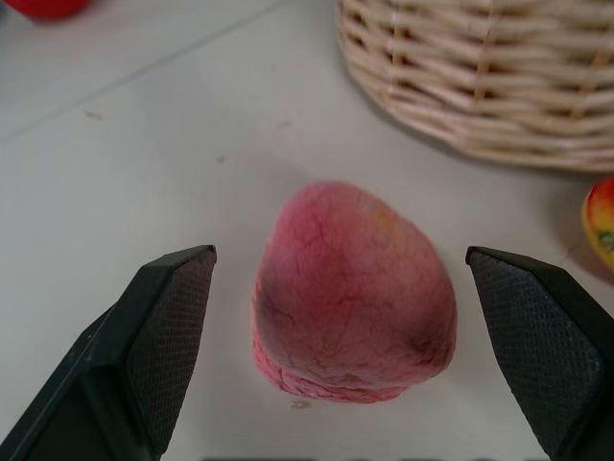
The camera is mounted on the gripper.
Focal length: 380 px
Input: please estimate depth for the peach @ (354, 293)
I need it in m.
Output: The depth is 0.089 metres.
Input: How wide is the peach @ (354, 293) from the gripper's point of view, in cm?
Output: 5.3 centimetres
